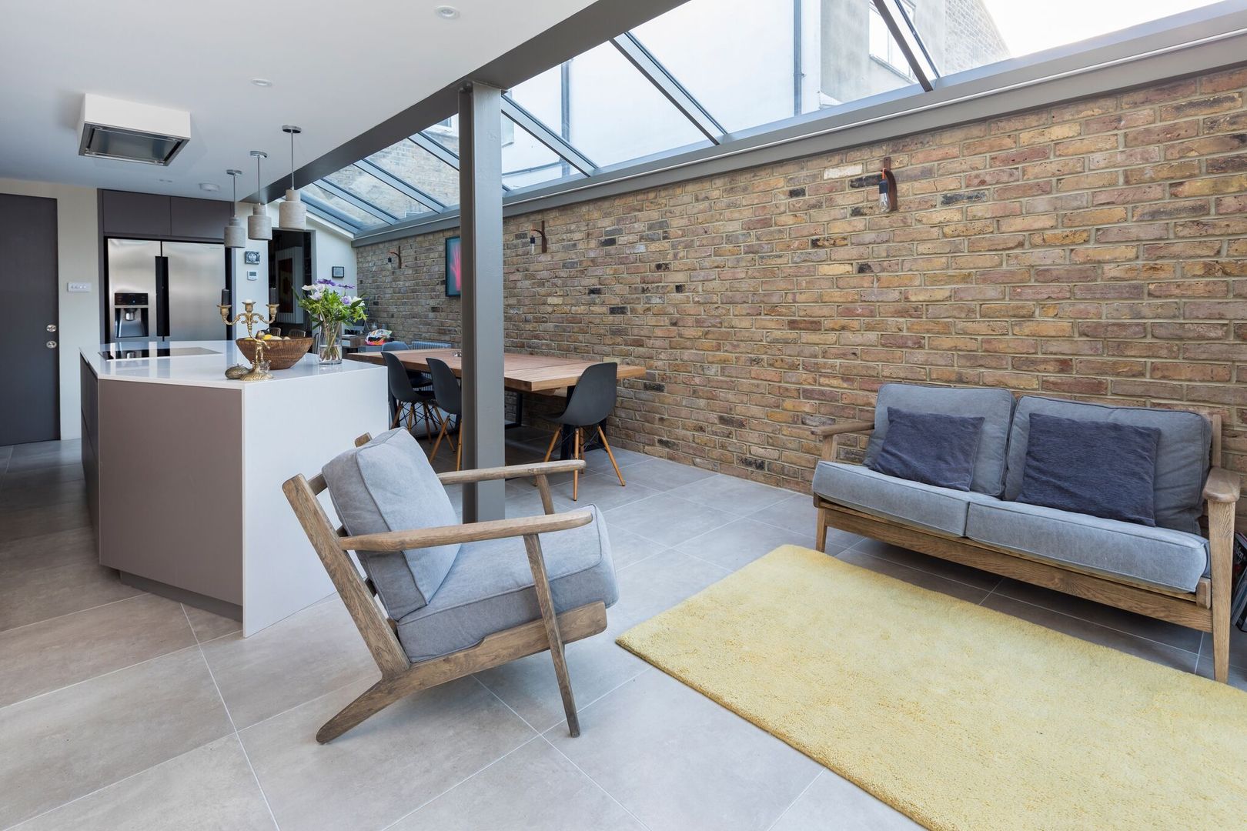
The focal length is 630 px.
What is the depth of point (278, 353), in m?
2.871
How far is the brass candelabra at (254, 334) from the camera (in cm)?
258.6
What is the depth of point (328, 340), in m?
3.139
